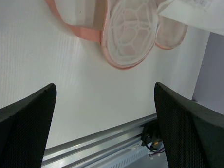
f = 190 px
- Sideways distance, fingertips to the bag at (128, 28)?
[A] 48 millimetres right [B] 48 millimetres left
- [A] 48 millimetres right
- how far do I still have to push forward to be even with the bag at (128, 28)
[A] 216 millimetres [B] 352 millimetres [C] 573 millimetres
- [A] 216 millimetres
